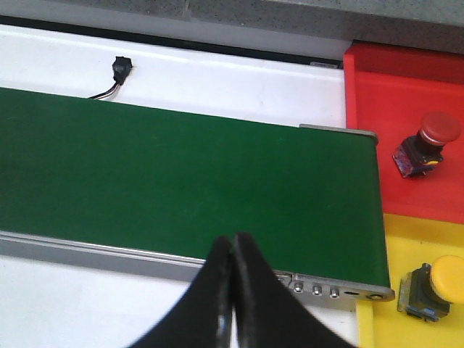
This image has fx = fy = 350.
Which of the red button near <426, 143> or the small black sensor near <119, 67> is nearest the gripper's fingertips? Use a full sentence.

Considering the red button near <426, 143> and the small black sensor near <119, 67>, the one nearest the gripper tips turns out to be the red button.

In the left-right direction, how far is the yellow button near <436, 286> from the fingers? Use a full sentence.

Measured sideways from the fingers, the position of the yellow button near <436, 286> is 0.159 meters right.

What's the lateral misalignment of the yellow tray near <406, 239> relative to the jaws? Use a full sentence.

Lining my fingers up with the yellow tray near <406, 239> takes a sideways move of 0.175 meters right.

Are my fingertips within 0.86 meters of the red tray near <391, 86>?

Yep.

After a 0.28 meters push forward along its pointing axis, is the end effector still shy of the yellow button near <436, 286>?

Nope.

